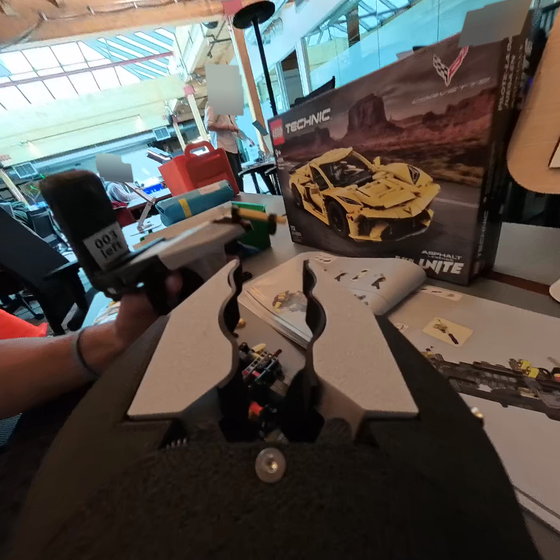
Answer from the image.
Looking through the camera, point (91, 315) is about 571 millimetres away.
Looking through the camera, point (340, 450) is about 50 millimetres away.
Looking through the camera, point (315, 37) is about 4881 millimetres away.
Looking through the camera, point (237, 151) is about 3336 millimetres away.
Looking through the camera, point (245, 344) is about 308 millimetres away.
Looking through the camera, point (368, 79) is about 328 millimetres away.
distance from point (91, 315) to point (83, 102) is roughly 6564 millimetres
